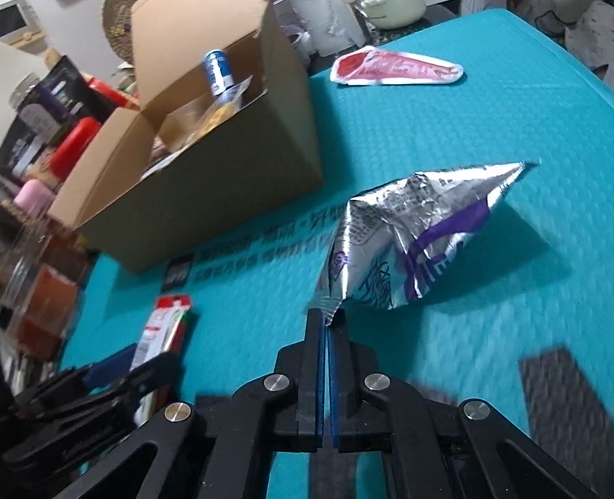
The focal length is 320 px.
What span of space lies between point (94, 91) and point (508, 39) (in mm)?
555

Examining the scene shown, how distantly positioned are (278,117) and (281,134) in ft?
0.039

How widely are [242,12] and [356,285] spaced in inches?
15.31

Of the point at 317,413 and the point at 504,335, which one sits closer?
the point at 317,413

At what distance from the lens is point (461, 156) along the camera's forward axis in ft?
0.604

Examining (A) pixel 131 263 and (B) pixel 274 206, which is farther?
(A) pixel 131 263

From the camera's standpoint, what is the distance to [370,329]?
156 millimetres

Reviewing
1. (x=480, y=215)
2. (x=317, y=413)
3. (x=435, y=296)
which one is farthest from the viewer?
(x=435, y=296)

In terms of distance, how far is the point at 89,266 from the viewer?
399 millimetres

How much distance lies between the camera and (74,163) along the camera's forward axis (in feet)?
1.085

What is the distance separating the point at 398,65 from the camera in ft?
0.881

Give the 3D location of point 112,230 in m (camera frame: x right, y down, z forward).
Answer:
(-0.175, -0.015, 0.249)

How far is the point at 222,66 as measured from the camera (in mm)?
320

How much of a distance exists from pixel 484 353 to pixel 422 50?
0.973 ft

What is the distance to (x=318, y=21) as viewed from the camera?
375 mm

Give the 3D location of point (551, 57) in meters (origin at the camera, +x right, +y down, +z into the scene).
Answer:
(0.203, -0.159, 0.173)

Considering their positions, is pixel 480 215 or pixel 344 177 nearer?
pixel 480 215

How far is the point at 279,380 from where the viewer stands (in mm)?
81

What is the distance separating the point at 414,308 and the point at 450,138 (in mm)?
126

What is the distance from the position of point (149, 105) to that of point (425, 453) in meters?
0.482

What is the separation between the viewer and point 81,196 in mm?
275

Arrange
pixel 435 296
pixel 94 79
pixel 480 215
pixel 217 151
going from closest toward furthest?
pixel 480 215, pixel 435 296, pixel 217 151, pixel 94 79

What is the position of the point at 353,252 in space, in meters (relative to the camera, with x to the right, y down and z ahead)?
(0.017, 0.001, 0.115)
